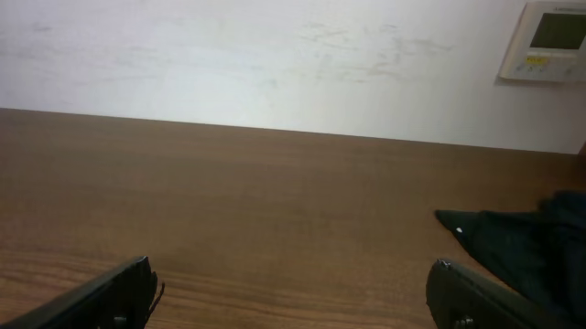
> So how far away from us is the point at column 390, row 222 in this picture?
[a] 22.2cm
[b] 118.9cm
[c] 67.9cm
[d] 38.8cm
d
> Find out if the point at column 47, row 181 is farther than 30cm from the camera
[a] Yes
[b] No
a
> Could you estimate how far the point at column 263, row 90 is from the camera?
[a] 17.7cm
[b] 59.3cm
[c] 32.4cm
b
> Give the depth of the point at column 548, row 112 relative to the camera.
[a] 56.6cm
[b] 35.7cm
a
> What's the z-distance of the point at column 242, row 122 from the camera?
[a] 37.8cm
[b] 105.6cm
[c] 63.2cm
c
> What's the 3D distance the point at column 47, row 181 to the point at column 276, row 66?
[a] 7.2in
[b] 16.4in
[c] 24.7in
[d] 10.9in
b
